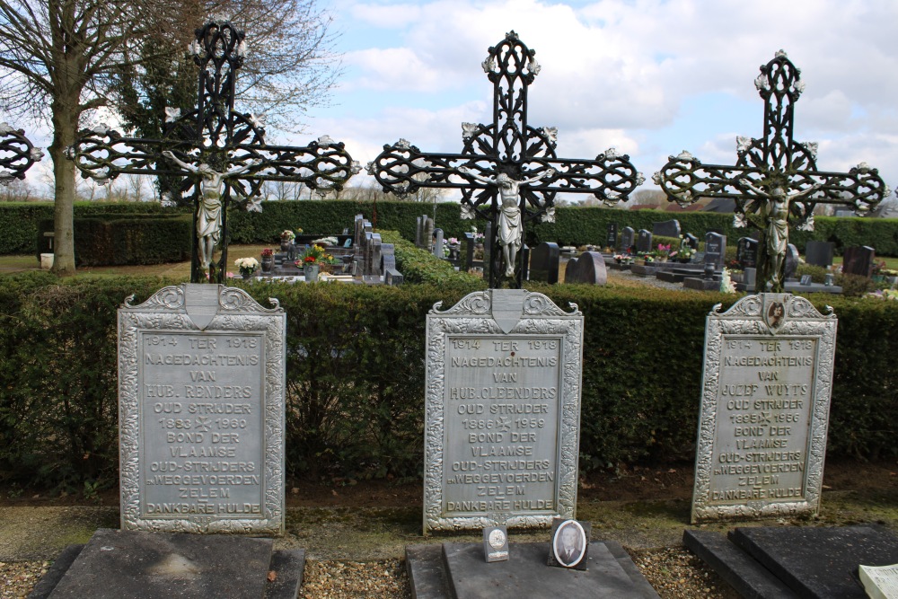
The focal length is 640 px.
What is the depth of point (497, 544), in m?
3.73
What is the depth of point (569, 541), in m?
3.72
